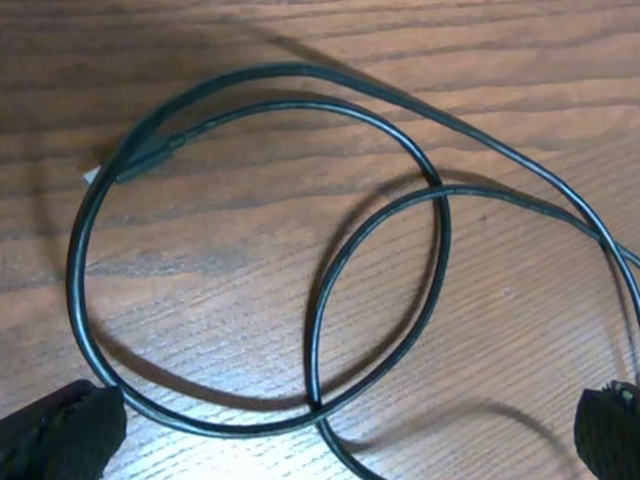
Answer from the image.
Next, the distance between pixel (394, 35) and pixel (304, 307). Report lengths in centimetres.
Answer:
In the real scene, pixel (394, 35) and pixel (304, 307) are separated by 12.2 cm, point to point.
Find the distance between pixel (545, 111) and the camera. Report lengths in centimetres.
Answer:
The z-distance from the camera to pixel (545, 111) is 25.0 cm.
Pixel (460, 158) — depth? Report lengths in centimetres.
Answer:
Seen from the camera, pixel (460, 158) lies at a depth of 22.8 cm.
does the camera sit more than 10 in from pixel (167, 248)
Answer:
no
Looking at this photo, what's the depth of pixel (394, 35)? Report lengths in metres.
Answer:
The camera is separated from pixel (394, 35) by 0.216 m.
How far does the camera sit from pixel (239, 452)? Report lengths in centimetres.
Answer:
The estimated depth of pixel (239, 452) from the camera is 18.7 cm.
